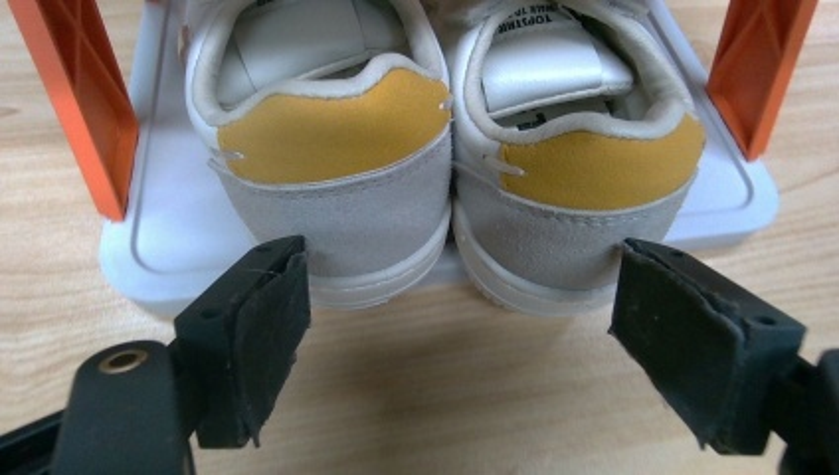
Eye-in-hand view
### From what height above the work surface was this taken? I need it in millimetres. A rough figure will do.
140 mm

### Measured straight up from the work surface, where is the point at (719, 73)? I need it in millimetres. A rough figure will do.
21 mm

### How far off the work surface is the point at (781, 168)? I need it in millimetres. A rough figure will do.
0 mm

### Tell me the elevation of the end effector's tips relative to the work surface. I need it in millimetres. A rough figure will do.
37 mm

